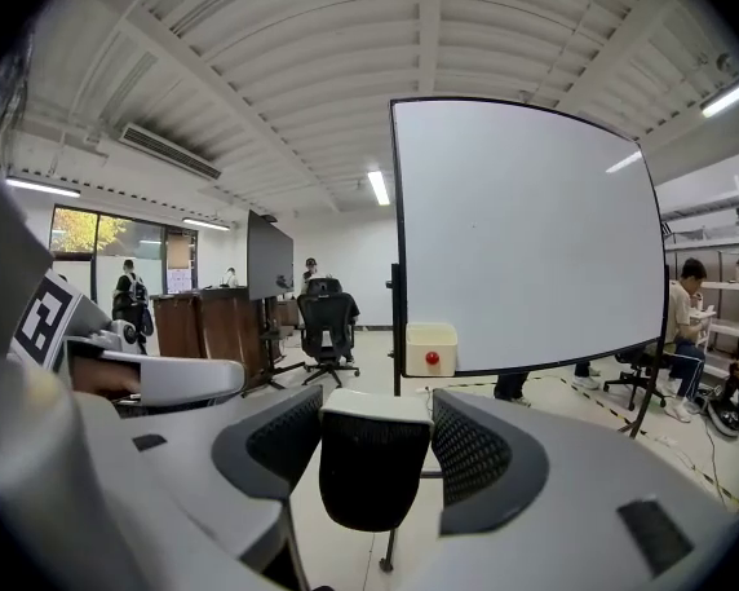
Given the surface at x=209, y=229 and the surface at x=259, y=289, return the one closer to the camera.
surface at x=259, y=289
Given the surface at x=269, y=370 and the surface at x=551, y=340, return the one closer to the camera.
surface at x=551, y=340
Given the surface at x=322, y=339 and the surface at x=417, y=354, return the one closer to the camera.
surface at x=417, y=354
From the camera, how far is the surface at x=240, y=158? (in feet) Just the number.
7
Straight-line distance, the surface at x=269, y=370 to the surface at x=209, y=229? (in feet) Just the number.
13
